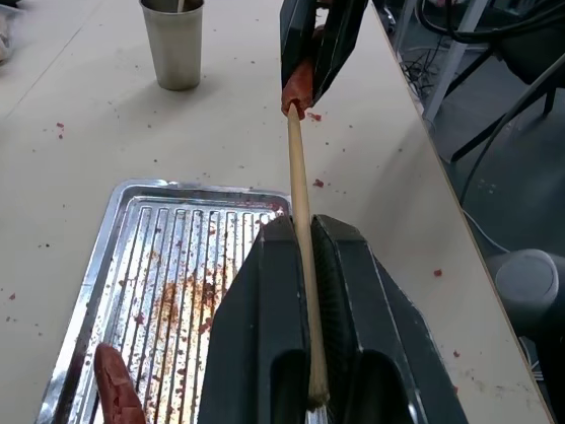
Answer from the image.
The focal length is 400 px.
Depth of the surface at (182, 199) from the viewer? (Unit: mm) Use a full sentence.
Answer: The surface at (182, 199) is at a depth of 293 mm.
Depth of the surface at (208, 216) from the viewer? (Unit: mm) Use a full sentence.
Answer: The surface at (208, 216) is at a depth of 282 mm.
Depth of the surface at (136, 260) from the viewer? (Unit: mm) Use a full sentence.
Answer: The surface at (136, 260) is at a depth of 256 mm.
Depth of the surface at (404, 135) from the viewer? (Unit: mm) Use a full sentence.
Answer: The surface at (404, 135) is at a depth of 377 mm.
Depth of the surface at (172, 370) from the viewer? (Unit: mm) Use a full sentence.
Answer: The surface at (172, 370) is at a depth of 211 mm.
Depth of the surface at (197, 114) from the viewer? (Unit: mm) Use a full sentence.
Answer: The surface at (197, 114) is at a depth of 382 mm.
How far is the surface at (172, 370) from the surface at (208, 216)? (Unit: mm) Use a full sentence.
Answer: The 3D distance between the surface at (172, 370) and the surface at (208, 216) comes to 107 mm.
